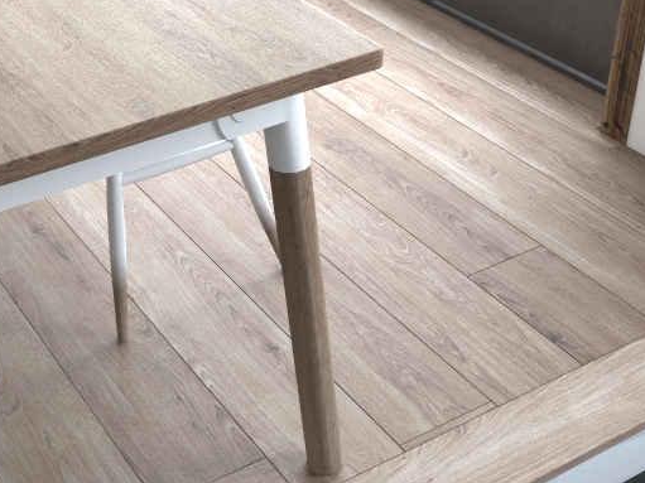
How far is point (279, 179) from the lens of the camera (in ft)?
4.98

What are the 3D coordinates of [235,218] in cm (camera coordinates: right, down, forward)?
(-19, -5, 245)

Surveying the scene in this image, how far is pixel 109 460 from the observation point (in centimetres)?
184

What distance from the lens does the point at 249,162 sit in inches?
83.1

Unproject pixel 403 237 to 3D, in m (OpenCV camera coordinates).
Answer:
(0.17, -0.01, 2.39)

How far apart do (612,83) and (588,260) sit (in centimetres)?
56

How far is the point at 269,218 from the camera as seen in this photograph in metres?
2.19

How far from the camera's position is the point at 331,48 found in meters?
1.41

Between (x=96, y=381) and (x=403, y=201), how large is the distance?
848 millimetres

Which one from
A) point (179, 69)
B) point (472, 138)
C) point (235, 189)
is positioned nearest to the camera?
point (179, 69)

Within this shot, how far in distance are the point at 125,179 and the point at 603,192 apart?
3.71 ft

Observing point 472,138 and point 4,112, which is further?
point 472,138

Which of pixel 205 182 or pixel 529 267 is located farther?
pixel 205 182

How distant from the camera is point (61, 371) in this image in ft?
6.65

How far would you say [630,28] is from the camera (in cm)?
258

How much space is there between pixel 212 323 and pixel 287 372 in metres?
0.20

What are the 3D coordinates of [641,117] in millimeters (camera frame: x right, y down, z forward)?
(736, -287, 2647)

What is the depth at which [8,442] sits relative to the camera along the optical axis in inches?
73.8

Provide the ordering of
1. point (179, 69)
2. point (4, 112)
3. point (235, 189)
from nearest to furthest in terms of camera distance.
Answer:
point (4, 112), point (179, 69), point (235, 189)

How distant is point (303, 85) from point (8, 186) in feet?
1.23

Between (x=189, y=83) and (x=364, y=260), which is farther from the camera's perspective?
(x=364, y=260)

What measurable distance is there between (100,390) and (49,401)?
9cm

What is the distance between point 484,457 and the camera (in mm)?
1864
